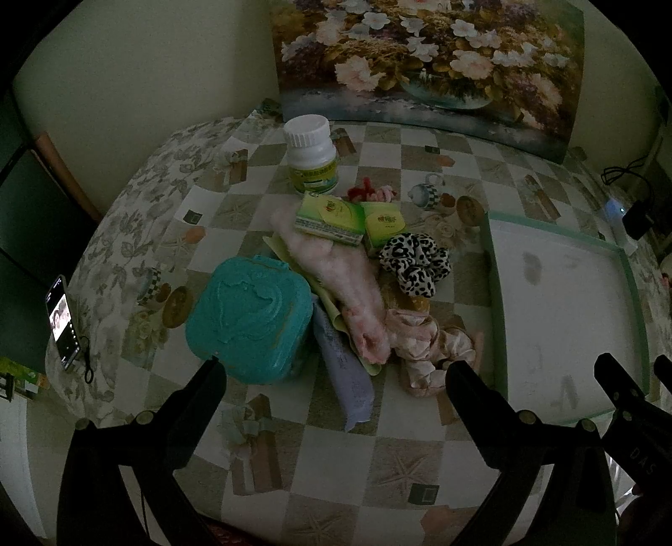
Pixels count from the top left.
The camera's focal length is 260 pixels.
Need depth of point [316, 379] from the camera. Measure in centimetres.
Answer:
Approx. 22.3 cm
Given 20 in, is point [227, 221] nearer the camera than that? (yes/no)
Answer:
Yes
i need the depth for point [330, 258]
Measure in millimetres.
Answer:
Approx. 223 mm
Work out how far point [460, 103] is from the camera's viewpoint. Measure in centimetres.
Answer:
Approx. 33.3 cm
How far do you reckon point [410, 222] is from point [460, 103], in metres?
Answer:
Approx. 0.292 m
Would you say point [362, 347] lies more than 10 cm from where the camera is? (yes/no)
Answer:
Yes
